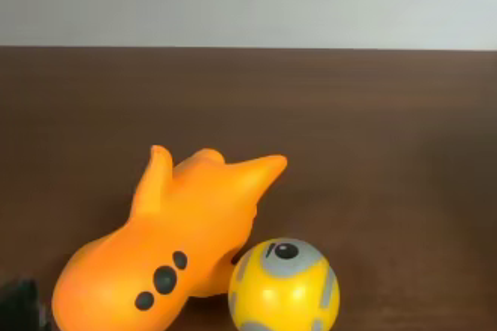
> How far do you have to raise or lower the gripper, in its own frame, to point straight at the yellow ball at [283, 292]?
Down by 10.1 centimeters
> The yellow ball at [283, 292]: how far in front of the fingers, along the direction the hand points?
10.5 centimeters
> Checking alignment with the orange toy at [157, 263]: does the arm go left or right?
Left
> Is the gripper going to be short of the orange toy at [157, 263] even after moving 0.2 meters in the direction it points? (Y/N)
N
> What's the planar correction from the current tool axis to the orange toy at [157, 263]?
Left by 6.3 centimeters, then down by 9.9 centimeters
